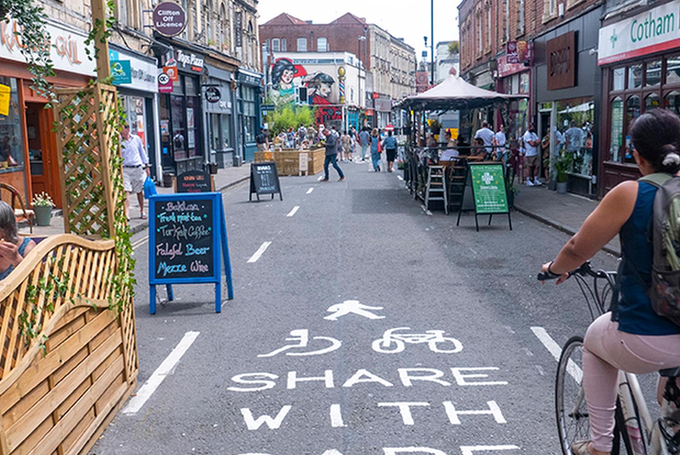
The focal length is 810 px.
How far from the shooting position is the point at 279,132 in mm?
54090

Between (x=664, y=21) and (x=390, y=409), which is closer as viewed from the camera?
(x=390, y=409)

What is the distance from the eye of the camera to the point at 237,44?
42.4 metres

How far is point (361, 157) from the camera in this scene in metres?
51.5

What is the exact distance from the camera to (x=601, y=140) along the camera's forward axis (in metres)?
19.5

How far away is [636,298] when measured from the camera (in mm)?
3193

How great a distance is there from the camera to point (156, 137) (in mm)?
27665

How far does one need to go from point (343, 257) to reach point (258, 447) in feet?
24.2

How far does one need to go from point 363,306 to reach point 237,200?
14373 millimetres

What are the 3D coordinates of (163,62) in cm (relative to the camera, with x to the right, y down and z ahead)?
(-616, -574, 2855)

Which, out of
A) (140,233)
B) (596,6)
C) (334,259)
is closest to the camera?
(334,259)

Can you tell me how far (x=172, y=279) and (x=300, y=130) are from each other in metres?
36.5

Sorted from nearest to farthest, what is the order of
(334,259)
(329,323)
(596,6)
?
(329,323) → (334,259) → (596,6)

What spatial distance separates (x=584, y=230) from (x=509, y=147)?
1964 centimetres

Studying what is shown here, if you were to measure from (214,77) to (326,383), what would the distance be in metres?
32.5

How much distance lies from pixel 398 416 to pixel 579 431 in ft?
4.62

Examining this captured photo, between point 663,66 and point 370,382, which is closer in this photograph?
point 370,382

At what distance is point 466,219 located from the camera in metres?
17.2

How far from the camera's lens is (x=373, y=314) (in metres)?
8.28

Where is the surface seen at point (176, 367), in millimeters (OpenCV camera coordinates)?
(-1345, 1148, 6630)

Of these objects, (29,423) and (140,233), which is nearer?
(29,423)

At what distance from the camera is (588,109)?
832 inches

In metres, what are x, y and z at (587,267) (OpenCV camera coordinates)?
(1.17, 0.19, 3.79)
